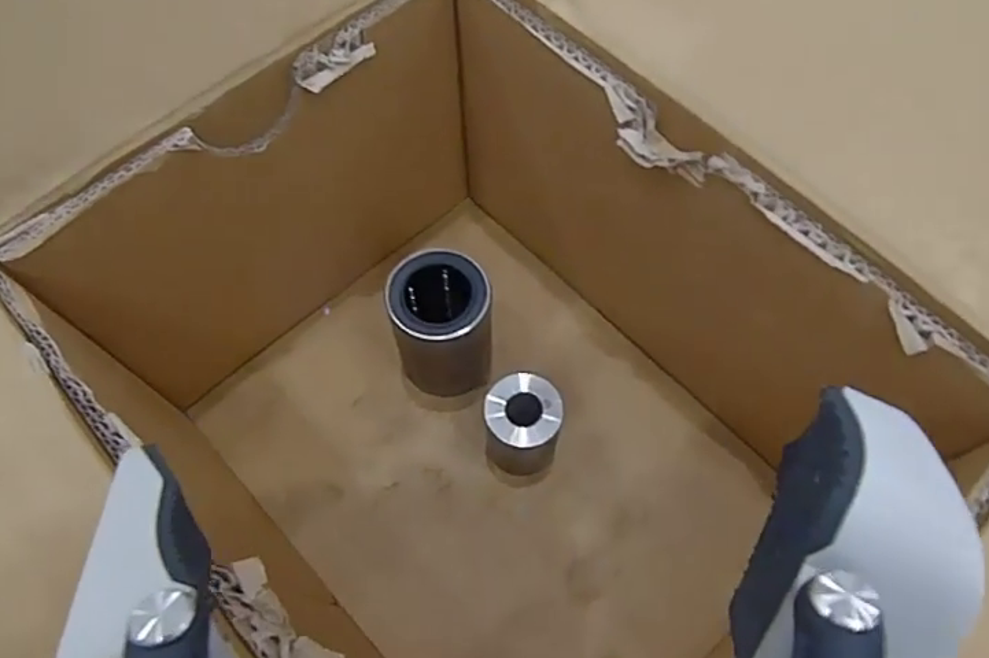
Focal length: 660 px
How wide is the cylinder @ x=439, y=295, so I know how far to open the claw? A rough figure will do. Spell it out.

Five centimetres

Work out whether the cylinder @ x=439, y=295 or the box @ x=751, y=139 is the more distant one.

The cylinder

Okay, and how long is the cylinder @ x=439, y=295? A rough figure will do. Spell it out.

Eight centimetres

